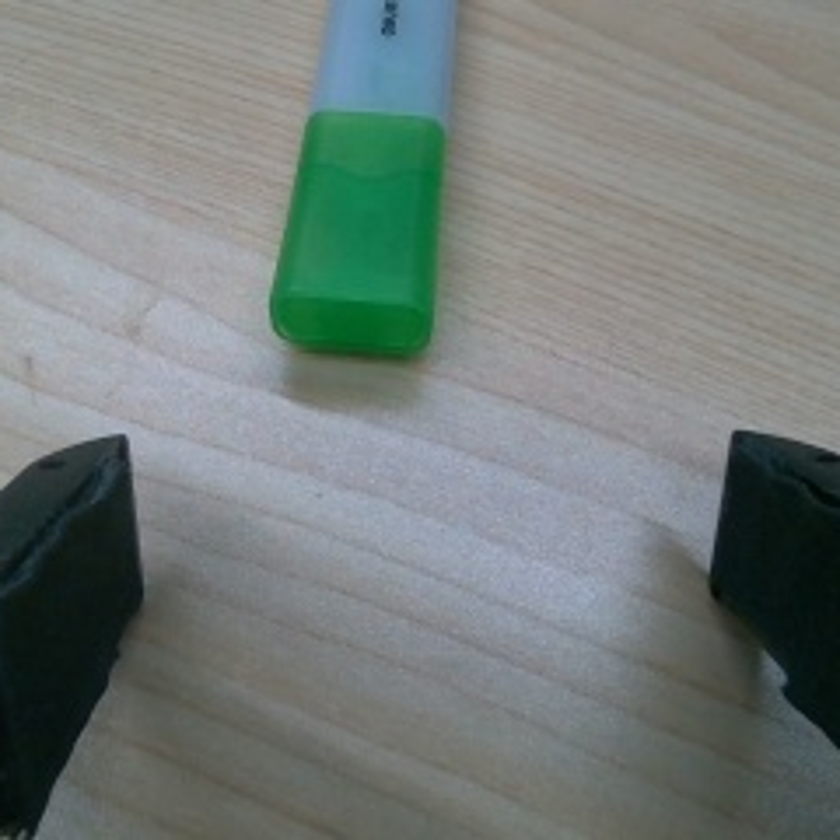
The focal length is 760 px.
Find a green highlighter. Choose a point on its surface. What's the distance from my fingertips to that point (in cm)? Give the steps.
Where the fingertips would meet: at (419, 463), depth ≈ 11.2 cm
Green highlighter: at (358, 257), depth ≈ 11.2 cm
Ahead = object depth − fingertip depth = 11.2 − 11.2 = 0.0 cm
Right of the fingertips ≈ -0.9 cm
Down from the fingertips ≈ -3.0 cm
Distance = √(ahead² + right² + down²) = √(0.0² + (-0.9)² + (-3.0)²) = 3.1 cm
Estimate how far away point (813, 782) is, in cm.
9.3
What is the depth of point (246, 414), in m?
0.117
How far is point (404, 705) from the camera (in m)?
0.097
